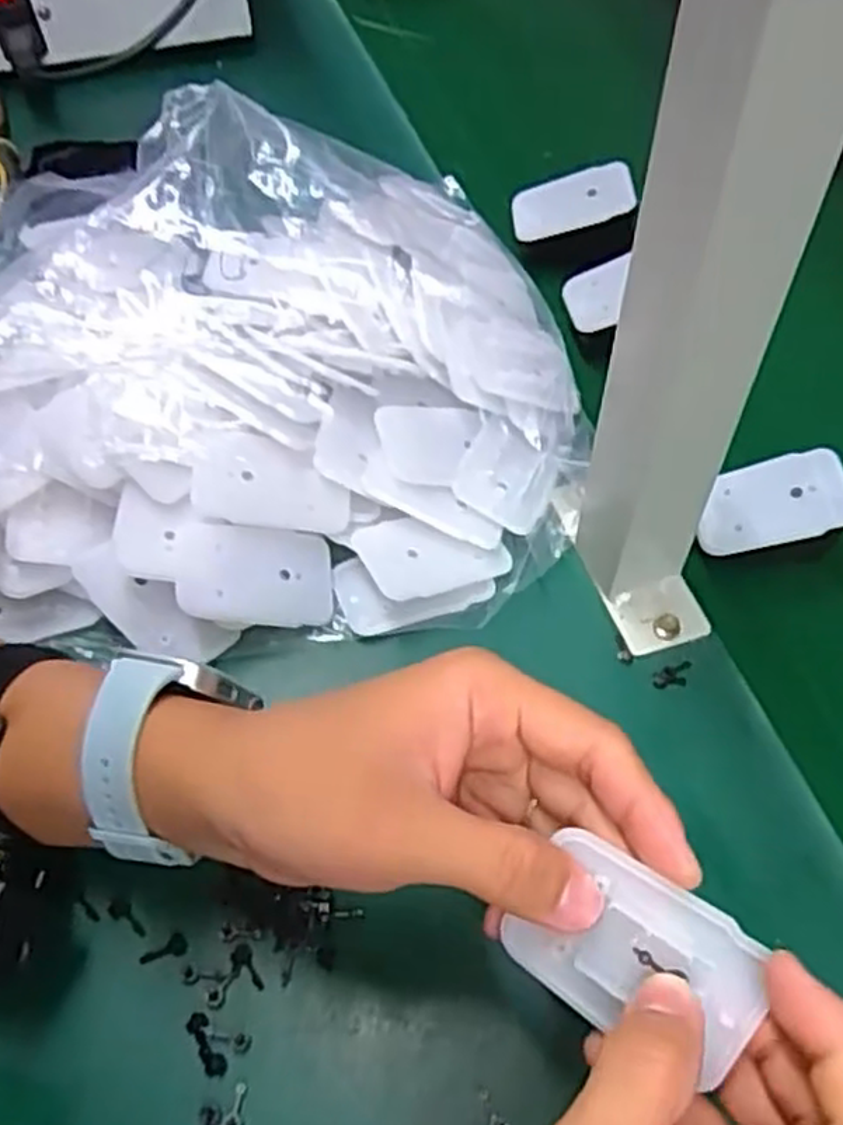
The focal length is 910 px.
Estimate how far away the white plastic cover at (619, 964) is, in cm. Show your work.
Edges: (504, 915), (740, 1057)
Physical size ~ 7.3 cm
Size in pixels = sqrt((740 - 504)**2 + (1057 - 915)**2) = 275 px
Distance from the camera = focal length * physical size / size in pixels = 910 * 7.3 / 275 = 24.2 cm
